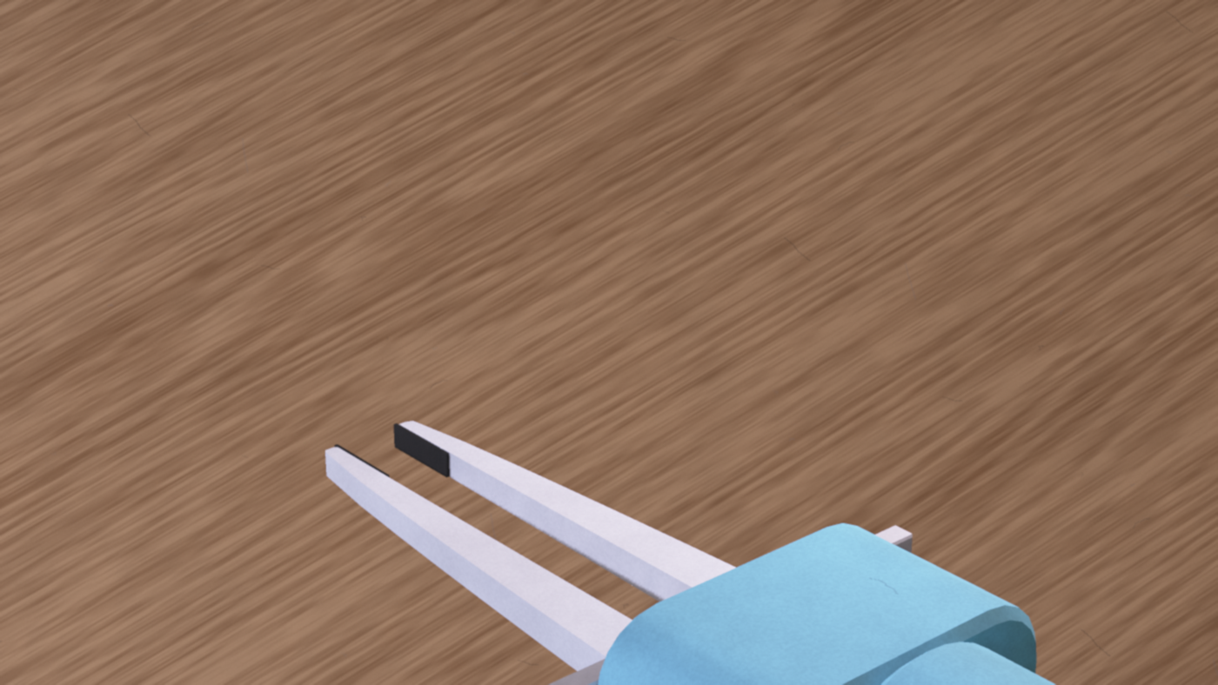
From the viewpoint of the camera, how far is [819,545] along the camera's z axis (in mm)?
470

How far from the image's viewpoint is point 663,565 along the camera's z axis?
1.653ft

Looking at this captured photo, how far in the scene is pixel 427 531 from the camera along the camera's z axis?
1.701 ft

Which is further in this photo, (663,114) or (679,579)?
(663,114)

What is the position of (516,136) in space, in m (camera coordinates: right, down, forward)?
(-0.071, -0.158, 1.764)

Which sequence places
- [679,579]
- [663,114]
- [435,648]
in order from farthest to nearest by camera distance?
[663,114] → [435,648] → [679,579]

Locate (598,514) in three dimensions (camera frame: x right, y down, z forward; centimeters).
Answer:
(-0.2, 3.9, 52.6)

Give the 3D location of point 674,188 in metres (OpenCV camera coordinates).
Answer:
(0.050, -0.117, 1.744)

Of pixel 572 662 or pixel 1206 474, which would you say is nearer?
pixel 572 662

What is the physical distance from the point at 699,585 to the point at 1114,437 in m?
1.25

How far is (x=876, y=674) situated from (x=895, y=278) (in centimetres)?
129.9

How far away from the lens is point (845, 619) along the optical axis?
444 mm

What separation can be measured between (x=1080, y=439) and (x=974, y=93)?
0.958 ft

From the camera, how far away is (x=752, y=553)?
162.6 centimetres

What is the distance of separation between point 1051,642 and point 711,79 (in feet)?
1.66

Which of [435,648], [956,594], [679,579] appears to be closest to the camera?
[956,594]

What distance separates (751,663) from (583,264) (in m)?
1.29

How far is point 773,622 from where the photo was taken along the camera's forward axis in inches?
17.44

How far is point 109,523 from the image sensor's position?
5.377 feet

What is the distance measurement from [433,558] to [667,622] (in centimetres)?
9.1

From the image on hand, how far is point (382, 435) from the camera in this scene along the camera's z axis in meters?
1.66

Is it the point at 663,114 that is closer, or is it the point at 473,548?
the point at 473,548

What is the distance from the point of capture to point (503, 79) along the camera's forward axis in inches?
70.23
